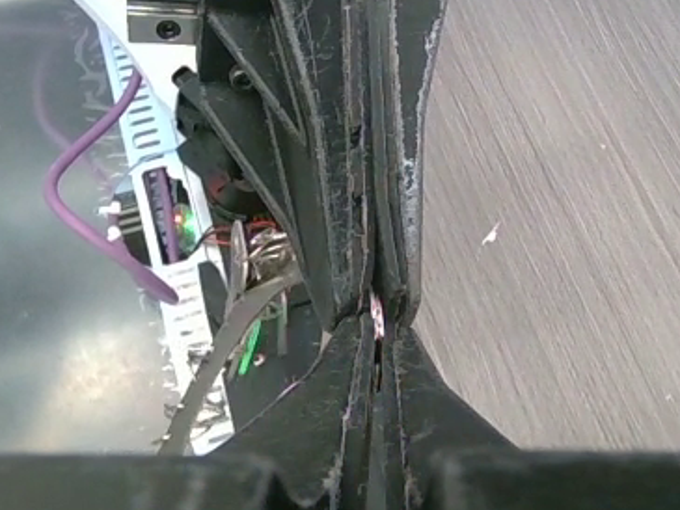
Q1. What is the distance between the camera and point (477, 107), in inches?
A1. 23

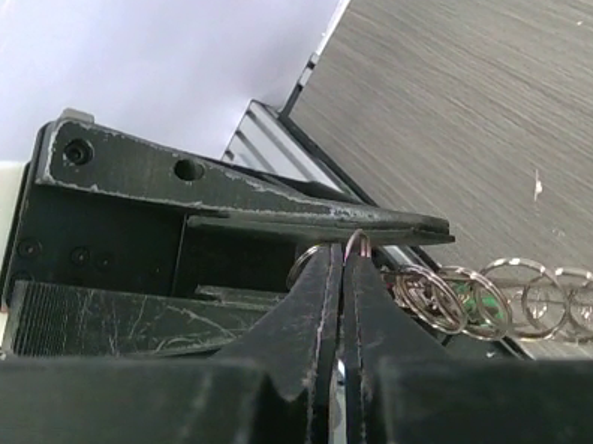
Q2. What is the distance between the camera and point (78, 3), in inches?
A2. 23

